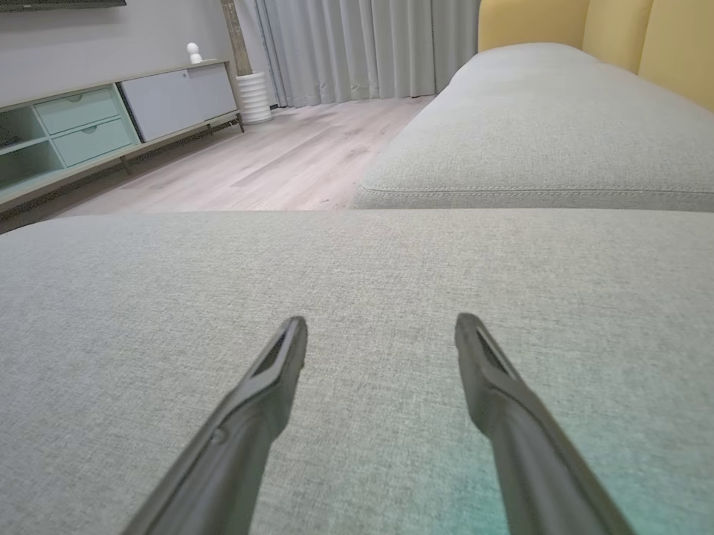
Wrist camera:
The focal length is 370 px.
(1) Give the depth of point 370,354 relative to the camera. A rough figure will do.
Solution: 15 cm
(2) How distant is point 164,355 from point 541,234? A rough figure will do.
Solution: 23 cm
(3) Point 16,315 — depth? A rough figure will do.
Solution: 24 cm
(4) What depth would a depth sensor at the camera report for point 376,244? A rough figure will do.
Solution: 25 cm
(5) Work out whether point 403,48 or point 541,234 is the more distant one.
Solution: Point 403,48
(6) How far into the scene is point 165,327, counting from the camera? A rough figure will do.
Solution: 20 cm
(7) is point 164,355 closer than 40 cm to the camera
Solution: Yes
